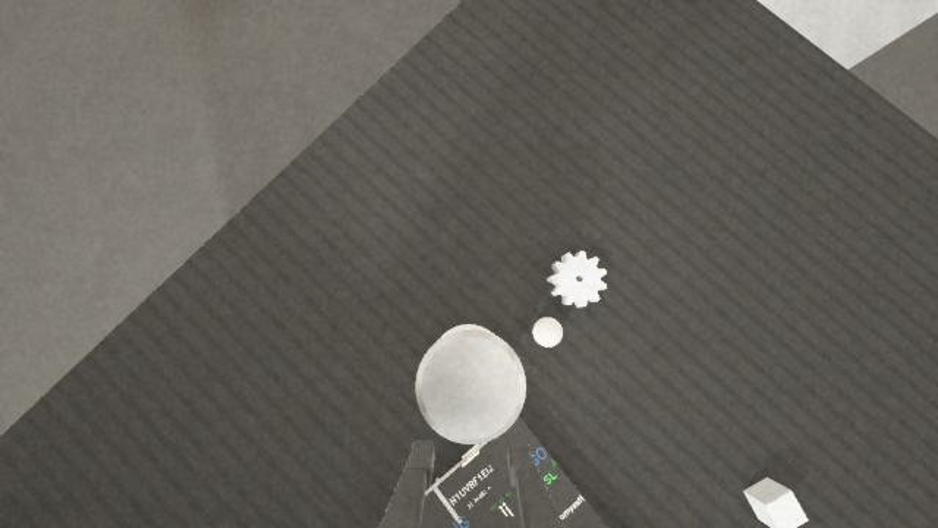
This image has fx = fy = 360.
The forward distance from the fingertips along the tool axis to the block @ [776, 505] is 109 millimeters.
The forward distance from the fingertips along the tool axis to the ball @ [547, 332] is 160 millimeters.
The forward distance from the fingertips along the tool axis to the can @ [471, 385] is 61 millimeters.
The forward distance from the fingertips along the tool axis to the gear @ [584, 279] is 188 millimeters.
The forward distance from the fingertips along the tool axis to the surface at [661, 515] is 124 millimeters.
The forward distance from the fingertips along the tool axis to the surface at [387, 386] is 164 millimeters.
